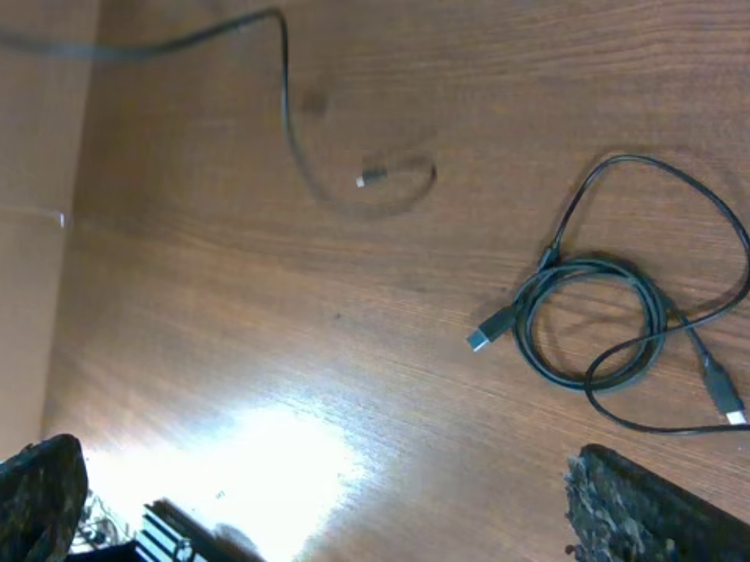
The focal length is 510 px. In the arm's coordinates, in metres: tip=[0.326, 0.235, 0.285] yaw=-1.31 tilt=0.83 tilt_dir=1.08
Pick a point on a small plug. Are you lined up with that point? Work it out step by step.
Small plug: pixel (717, 381)
Going straight down, the gripper lands at: (620, 373)
Error right in the image ~ 0.050 m
Error up in the image ~ -0.002 m
Image right, in the arm's axes = (cos(yaw), sin(yaw)) = (cos(-1.31), sin(-1.31)) = (0.258, -0.966)
Image up, in the arm's axes = (-sin(yaw), cos(yaw)) = (0.966, 0.258)
Move = error right * image right + error up * image up = 0.050 * (0.258, -0.966) + (-0.002) * (0.966, 0.258) = (0.011, -0.049) m
Target = tip + move = (0.326, 0.235) + (0.011, -0.049) = (0.337, 0.186) m
Length of the move = sqrt(0.011**2 + (-0.049)**2) = 0.050 m
Lined up (within 0.02 m)? 0.050 >= 0.02, so no
